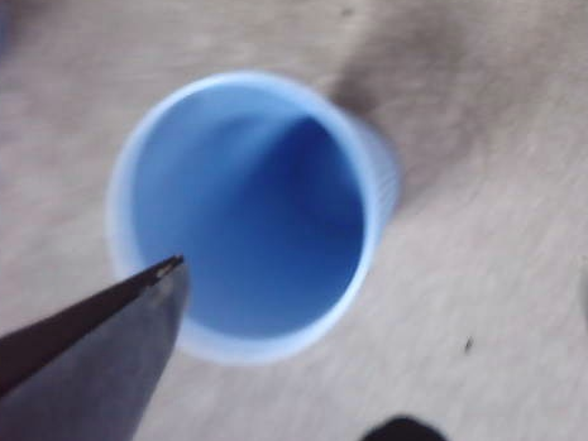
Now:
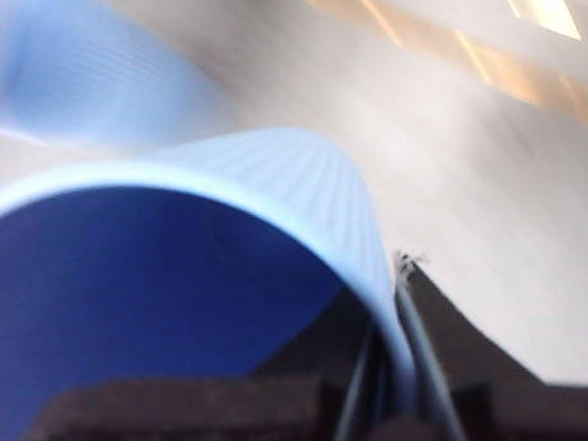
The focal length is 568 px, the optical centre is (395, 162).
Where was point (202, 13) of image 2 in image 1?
out of view
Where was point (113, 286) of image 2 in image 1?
out of view
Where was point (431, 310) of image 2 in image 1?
on the gripper
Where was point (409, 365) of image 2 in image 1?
on the gripper
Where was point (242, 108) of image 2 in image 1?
[37, 28]
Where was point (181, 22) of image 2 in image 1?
out of view
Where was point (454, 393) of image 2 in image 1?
on the gripper
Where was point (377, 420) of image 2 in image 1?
on the gripper
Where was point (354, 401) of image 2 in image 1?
on the gripper
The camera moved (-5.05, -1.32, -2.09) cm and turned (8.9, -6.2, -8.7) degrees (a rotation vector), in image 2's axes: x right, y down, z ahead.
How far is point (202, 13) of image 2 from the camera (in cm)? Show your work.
Same point in image 1: out of view, so can't triangulate
Depth by eye ≈ 35.7 cm
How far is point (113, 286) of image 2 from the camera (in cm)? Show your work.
Same point in image 1: out of view, so can't triangulate
Depth by eye ≈ 15.1 cm
